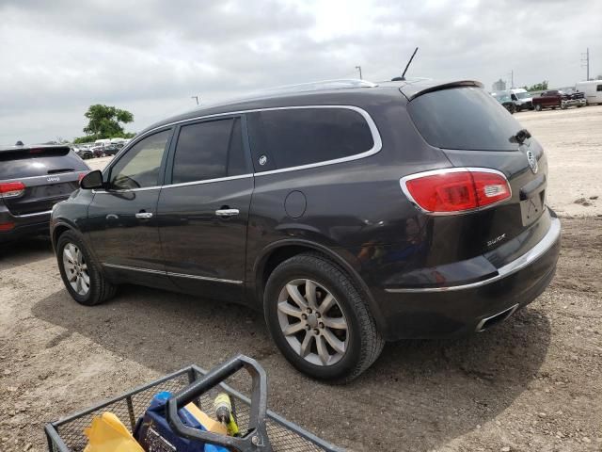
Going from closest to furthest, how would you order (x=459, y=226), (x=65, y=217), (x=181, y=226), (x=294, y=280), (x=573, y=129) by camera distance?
(x=459, y=226)
(x=294, y=280)
(x=181, y=226)
(x=65, y=217)
(x=573, y=129)

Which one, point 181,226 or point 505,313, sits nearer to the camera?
point 505,313

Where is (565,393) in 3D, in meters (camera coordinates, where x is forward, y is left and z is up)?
(2.80, -1.45, -0.91)

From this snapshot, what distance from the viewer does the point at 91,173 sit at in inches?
178

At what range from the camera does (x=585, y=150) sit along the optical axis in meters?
12.6

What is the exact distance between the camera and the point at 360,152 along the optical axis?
290 centimetres

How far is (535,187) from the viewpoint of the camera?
10.1 feet

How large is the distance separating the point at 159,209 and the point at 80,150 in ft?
198

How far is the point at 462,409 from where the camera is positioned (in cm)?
277

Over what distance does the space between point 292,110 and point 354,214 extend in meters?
0.91

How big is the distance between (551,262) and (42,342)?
3.95 m

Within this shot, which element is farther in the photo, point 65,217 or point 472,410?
point 65,217

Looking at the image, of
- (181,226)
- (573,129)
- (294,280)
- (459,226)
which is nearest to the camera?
(459,226)

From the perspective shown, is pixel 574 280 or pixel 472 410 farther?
pixel 574 280

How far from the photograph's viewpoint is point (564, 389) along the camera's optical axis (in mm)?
2836

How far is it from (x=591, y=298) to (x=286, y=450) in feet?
9.02

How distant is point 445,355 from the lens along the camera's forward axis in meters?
3.35

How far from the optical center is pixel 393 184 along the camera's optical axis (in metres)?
2.68

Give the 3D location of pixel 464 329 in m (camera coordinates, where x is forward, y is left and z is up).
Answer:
(2.72, -0.87, -0.55)

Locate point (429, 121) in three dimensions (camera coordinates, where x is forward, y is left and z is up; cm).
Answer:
(286, -72, 58)

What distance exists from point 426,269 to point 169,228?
2.08 m

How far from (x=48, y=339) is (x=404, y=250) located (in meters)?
3.27

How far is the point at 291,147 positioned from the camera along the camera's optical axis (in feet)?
10.6
